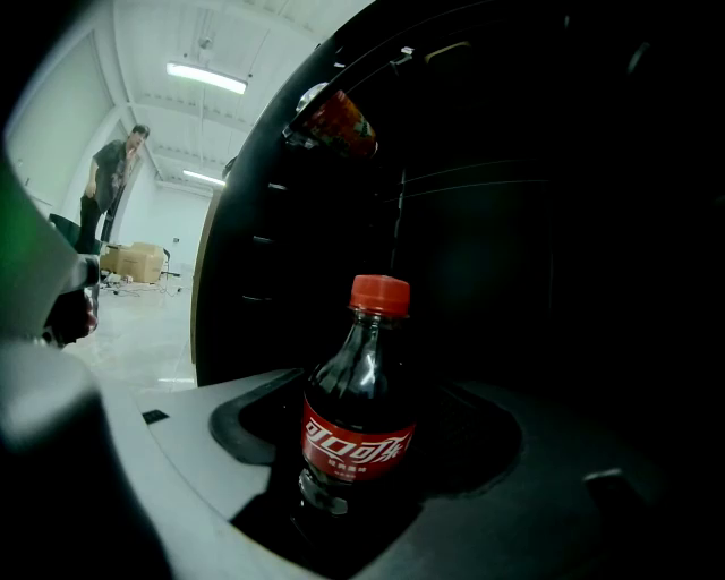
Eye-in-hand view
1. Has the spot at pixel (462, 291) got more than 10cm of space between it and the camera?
yes
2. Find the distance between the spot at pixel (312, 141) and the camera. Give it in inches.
About 7.3in from the camera.
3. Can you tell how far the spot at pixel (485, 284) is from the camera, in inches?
It's about 8.7in away.
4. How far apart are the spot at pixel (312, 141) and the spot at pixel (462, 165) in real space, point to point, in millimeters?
About 263mm.
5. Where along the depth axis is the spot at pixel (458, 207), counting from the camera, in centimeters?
The spot at pixel (458, 207) sits about 25.8cm away.
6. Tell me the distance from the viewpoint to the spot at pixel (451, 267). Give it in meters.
About 0.262m.
